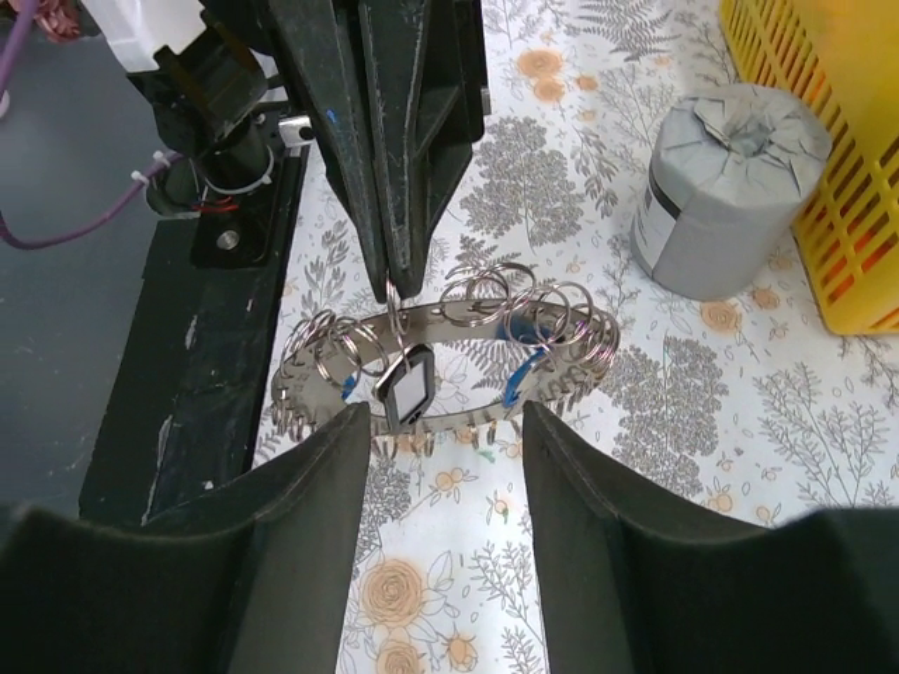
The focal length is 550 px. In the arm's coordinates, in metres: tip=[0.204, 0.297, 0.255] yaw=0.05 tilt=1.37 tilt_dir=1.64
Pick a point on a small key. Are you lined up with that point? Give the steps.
Small key: at (408, 386)
Where the gripper would land, going straight down: (475, 547)
Error right in the picture ≈ -0.013 m
Error up in the picture ≈ 0.016 m
Picture right, in the arm's axes = (cos(yaw), sin(yaw)) = (cos(0.05), sin(0.05)) = (0.999, 0.050)
Picture up, in the arm's axes = (-sin(yaw), cos(yaw)) = (-0.050, 0.999)
Move = error right * picture right + error up * picture up = -0.013 * (0.999, 0.050) + 0.016 * (-0.050, 0.999) = (-0.014, 0.015) m
Goal = tip + move = (0.204, 0.297) + (-0.014, 0.015) = (0.190, 0.312) m
Length of the move = sqrt((-0.014)^2 + 0.015^2) = 0.021 m
Lined up (within 0.02 m)? 0.021 >= 0.02, so no
